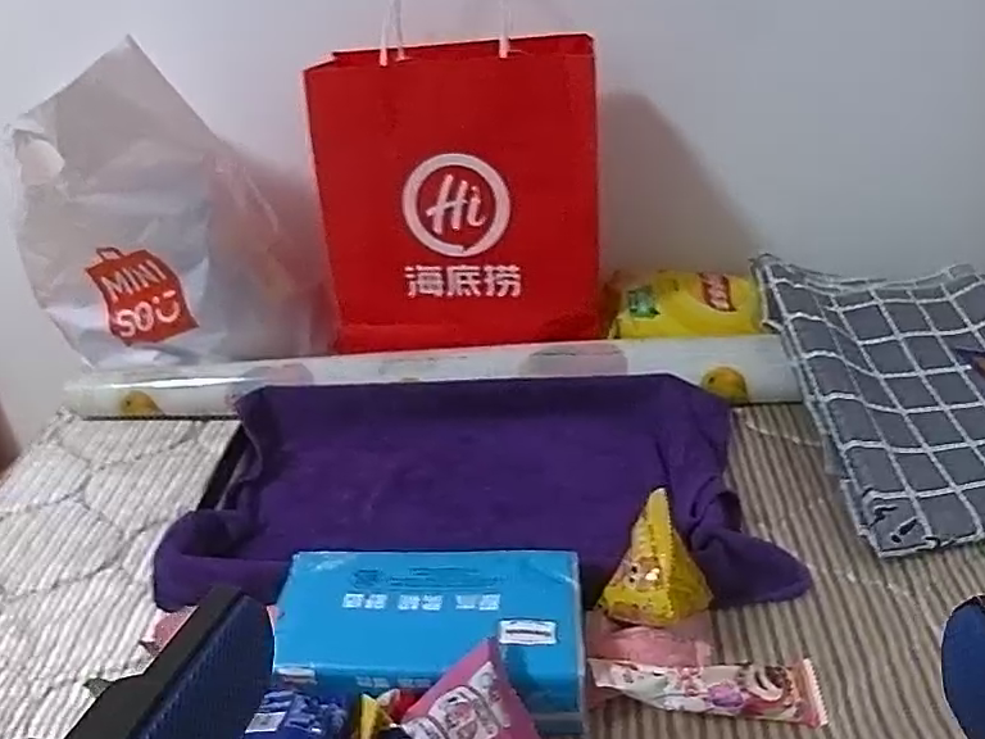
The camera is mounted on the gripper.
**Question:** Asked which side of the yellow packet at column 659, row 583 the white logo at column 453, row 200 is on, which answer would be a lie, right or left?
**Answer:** Right.

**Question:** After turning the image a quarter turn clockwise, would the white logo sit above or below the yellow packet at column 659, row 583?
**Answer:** Above.

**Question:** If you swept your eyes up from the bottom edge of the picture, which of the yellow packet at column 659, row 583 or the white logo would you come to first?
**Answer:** The yellow packet.

